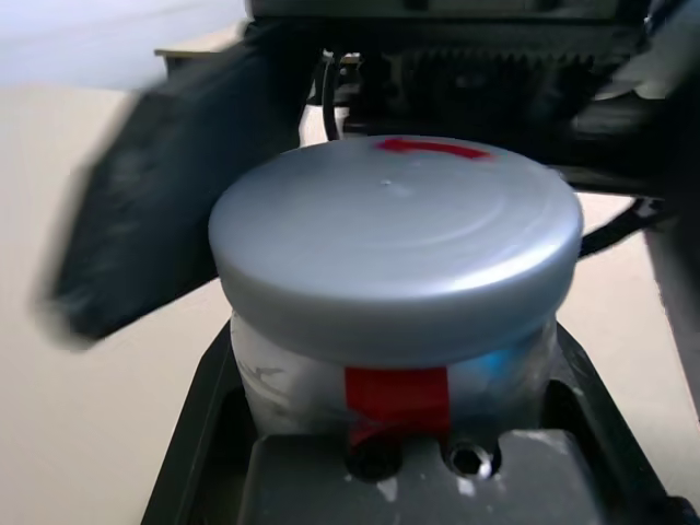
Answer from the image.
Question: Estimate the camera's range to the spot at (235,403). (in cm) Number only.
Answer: 8

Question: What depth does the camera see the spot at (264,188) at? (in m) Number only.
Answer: 0.08

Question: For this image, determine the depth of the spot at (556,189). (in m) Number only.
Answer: 0.07

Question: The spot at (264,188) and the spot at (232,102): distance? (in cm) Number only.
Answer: 2

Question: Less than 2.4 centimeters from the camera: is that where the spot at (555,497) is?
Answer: No.

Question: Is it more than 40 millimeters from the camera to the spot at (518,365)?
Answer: Yes.

